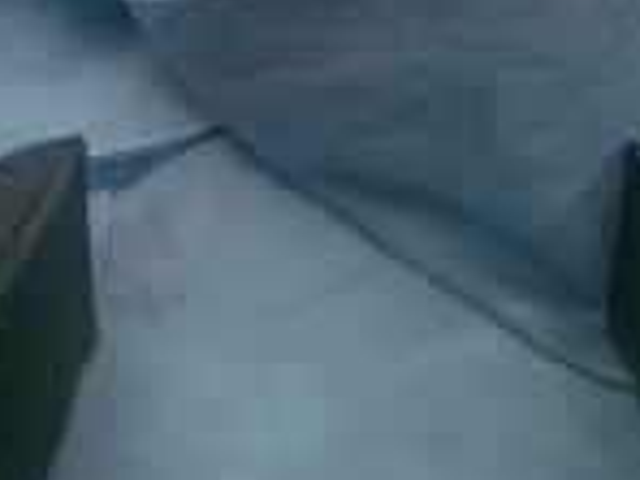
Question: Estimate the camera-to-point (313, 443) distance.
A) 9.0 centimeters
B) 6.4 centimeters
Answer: A

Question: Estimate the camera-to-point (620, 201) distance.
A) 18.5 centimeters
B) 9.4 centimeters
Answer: B

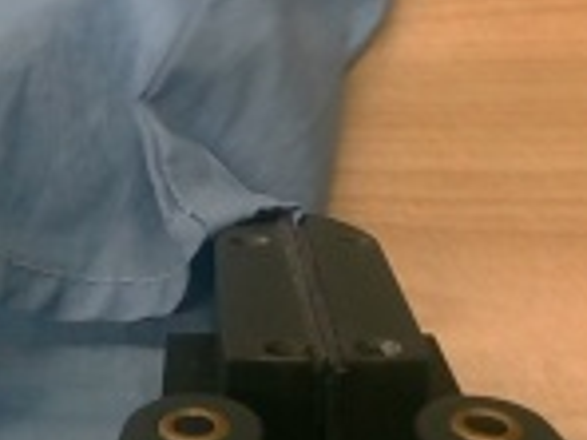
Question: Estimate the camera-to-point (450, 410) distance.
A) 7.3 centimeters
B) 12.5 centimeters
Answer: A

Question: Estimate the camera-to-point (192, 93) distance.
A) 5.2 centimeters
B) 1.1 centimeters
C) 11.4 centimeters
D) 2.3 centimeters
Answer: C

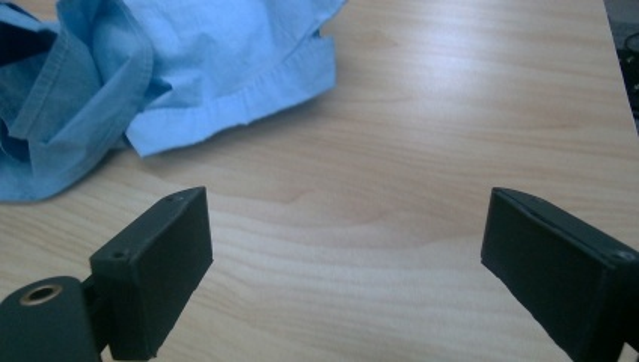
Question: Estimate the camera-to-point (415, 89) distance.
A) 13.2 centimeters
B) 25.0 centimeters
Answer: B

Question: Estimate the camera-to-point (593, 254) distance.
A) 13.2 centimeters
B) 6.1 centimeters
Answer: B

